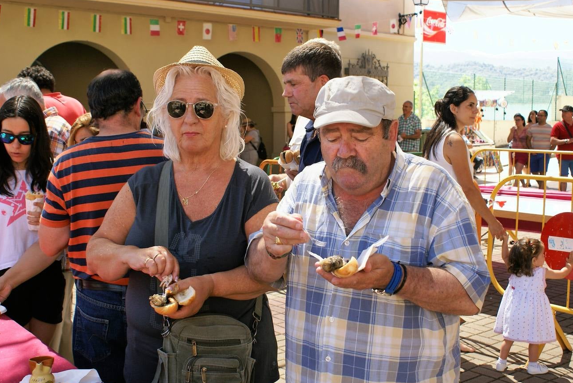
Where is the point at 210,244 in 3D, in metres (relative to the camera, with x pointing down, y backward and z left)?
(0.21, -2.29, 0.31)

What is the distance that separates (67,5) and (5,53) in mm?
1564

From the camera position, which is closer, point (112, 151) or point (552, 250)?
point (112, 151)

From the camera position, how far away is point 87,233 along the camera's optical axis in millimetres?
2828

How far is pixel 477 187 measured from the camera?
17.1ft

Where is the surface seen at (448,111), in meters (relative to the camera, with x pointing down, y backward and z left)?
(-0.70, -4.99, -1.41)

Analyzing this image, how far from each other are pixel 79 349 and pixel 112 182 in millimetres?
835

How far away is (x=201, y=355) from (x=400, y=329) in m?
0.76

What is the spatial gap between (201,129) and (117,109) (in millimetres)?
750

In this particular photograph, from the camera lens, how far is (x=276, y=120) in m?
15.6

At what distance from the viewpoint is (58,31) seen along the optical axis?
11.5 meters

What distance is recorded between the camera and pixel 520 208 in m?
6.66

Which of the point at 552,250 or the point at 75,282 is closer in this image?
the point at 75,282

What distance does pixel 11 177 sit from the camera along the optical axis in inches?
133

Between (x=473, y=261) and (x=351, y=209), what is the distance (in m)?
0.44

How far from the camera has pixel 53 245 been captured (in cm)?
291

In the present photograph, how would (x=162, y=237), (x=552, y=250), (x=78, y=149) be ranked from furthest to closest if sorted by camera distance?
(x=552, y=250) → (x=78, y=149) → (x=162, y=237)

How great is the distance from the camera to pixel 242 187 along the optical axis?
93.8 inches

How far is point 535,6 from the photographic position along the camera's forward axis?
23.3 feet

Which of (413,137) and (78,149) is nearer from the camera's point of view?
(78,149)

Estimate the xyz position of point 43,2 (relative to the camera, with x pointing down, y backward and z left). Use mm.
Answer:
(-3679, -11133, 4734)

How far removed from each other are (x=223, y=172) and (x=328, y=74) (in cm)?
128

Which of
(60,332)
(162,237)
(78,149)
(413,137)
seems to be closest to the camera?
(162,237)
